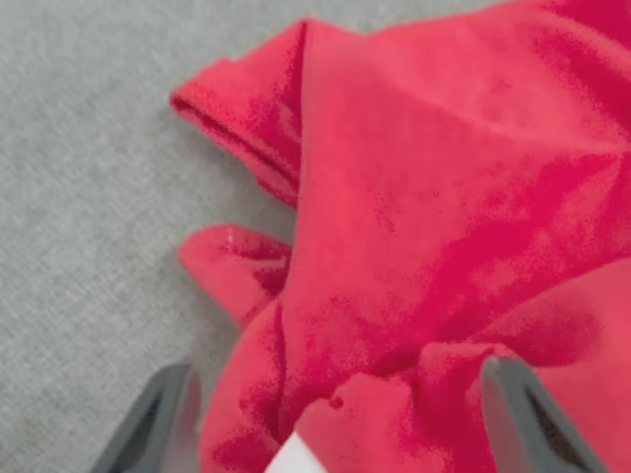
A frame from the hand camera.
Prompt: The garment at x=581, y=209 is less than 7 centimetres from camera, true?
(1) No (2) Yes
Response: 1

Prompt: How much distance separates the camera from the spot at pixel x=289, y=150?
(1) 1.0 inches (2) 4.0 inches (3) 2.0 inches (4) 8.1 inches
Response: 4

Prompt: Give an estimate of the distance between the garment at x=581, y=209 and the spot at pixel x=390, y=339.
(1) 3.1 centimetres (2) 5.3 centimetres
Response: 2

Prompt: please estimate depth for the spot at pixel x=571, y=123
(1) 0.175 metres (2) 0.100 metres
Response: 1

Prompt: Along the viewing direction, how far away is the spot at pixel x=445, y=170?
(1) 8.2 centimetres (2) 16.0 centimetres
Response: 2

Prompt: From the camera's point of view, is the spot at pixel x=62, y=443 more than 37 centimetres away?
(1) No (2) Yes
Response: 1

